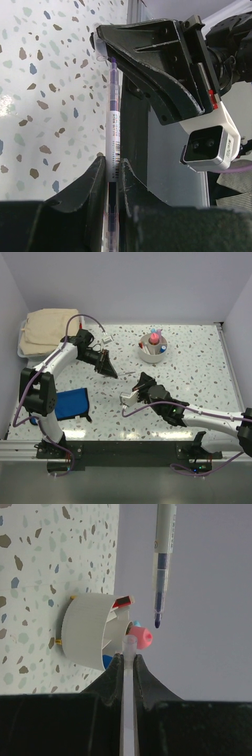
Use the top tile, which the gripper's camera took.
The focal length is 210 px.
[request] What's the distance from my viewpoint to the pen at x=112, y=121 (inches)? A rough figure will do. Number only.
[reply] 6
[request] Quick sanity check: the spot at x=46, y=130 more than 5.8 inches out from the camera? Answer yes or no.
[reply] yes
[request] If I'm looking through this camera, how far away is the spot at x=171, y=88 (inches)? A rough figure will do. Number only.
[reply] 8
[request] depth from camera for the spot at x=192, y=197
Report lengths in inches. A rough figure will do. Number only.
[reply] 28
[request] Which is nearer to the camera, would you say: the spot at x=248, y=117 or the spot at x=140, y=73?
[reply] spot at x=140, y=73
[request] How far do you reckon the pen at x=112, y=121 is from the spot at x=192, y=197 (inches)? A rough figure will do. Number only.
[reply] 27
